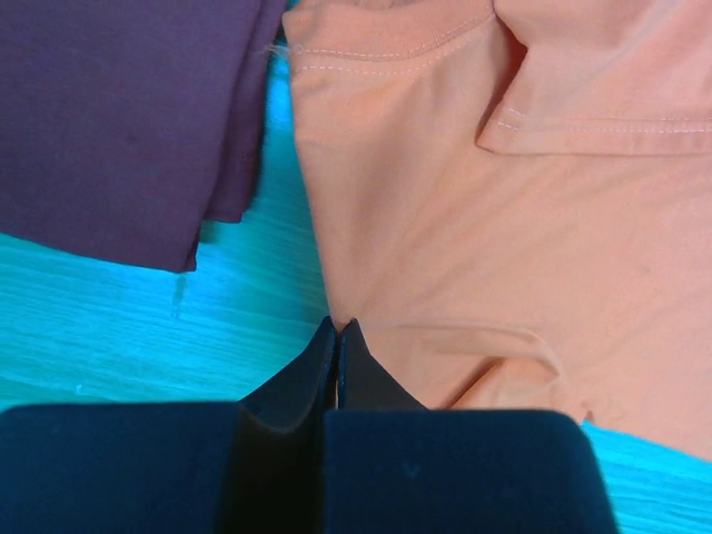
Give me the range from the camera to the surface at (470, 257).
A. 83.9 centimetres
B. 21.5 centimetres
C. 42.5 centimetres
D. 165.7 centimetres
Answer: B. 21.5 centimetres
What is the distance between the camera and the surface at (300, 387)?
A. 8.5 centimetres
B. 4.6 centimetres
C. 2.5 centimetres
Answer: A. 8.5 centimetres
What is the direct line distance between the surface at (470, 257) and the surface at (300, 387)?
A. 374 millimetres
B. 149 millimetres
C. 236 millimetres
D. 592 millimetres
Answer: B. 149 millimetres
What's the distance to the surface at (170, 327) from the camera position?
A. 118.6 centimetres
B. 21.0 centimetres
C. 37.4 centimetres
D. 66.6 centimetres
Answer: B. 21.0 centimetres
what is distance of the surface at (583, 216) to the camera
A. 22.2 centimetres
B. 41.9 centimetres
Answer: A. 22.2 centimetres
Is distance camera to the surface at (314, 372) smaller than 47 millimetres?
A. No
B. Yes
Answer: A. No
